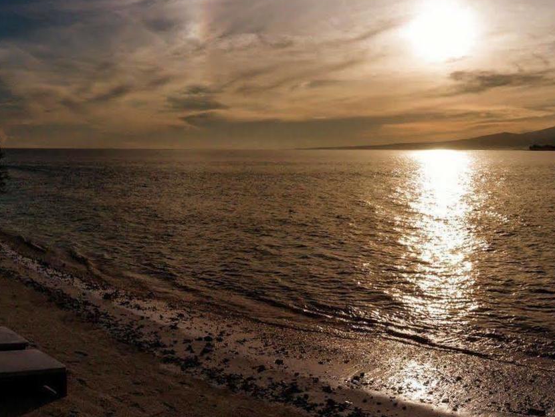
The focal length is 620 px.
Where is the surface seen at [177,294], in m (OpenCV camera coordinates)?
(-2.92, 2.58, 19.74)

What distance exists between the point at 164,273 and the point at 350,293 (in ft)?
22.9

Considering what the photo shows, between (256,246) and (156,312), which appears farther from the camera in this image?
(256,246)

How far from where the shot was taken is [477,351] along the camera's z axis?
46.1 ft

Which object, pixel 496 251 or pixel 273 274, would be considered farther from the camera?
pixel 496 251

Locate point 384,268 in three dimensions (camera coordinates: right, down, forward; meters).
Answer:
(4.28, 2.36, 24.14)

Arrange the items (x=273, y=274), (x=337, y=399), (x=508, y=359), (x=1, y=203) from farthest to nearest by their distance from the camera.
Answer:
(x=1, y=203)
(x=273, y=274)
(x=508, y=359)
(x=337, y=399)

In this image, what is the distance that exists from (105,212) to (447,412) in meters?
36.5

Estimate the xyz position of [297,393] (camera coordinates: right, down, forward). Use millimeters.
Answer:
(414, 3229, 11189)

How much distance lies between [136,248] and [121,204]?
22.8 metres

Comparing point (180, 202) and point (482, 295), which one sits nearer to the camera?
point (482, 295)

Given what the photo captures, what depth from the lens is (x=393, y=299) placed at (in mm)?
19134

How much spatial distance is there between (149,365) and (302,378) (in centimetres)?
286

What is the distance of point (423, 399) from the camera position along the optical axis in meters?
11.2

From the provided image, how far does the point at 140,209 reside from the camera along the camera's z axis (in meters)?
46.6

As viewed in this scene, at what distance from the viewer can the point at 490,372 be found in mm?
12593

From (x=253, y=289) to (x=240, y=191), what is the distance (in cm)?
4834

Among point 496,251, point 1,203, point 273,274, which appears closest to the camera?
point 273,274

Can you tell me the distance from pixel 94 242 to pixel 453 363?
20.4 metres

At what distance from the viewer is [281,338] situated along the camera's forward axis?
1506 centimetres

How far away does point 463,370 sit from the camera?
12802 mm

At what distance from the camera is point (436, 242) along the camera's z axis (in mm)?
31783

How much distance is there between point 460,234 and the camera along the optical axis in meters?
34.6
